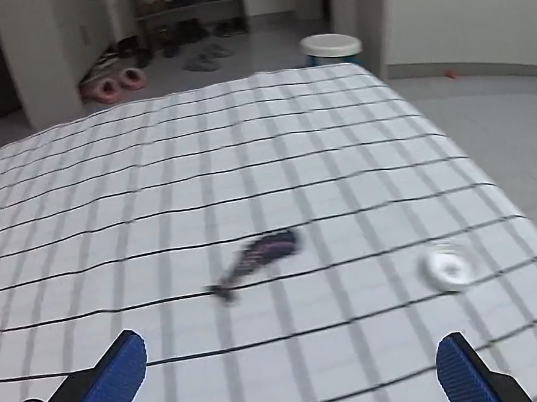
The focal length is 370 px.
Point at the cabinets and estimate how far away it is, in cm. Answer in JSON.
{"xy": [491, 4], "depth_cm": 131.7}
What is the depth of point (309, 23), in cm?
250.7
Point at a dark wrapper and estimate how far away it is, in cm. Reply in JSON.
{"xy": [259, 254], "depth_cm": 25.7}
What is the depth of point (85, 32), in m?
1.73
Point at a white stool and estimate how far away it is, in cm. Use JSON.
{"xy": [331, 49], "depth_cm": 136.9}
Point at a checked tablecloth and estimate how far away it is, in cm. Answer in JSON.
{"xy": [184, 203], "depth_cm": 31.8}
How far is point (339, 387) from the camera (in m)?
0.19
